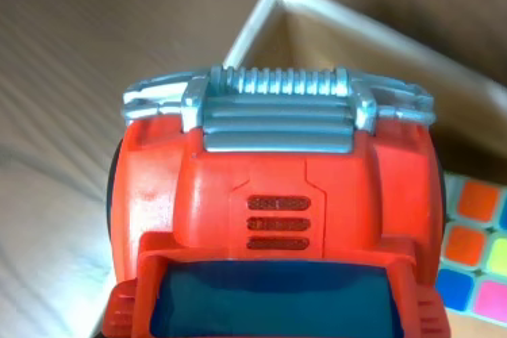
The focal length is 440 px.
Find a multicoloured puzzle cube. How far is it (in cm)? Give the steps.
Position in the image: (496, 212)
Edges: (464, 314), (497, 185)
Apparent span = √((497 - 464)² + (314 - 185)²) = 133 px
Physical span ≈ 5.6 cm
Depth = focal length × physical span / apparent span = 440 × 5.6 / 133 = 18.5 cm
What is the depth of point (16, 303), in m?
0.265
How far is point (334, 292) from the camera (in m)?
0.077
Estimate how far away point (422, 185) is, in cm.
8.2
